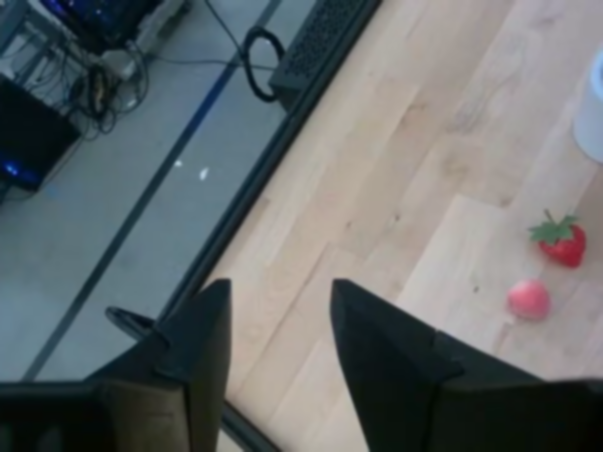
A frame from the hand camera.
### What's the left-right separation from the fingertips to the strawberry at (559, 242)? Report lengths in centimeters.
right: 24.6

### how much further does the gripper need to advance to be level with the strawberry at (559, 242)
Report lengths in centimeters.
21.3

